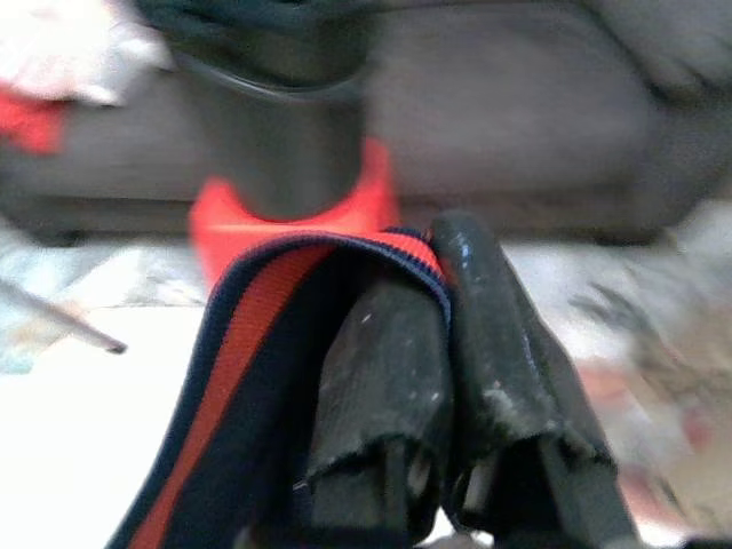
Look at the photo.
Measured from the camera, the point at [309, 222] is six hundred sixty-seven millimetres away.
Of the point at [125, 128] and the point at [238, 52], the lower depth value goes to the point at [238, 52].
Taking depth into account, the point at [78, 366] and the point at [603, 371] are one thousand one hundred forty-five millimetres apart.
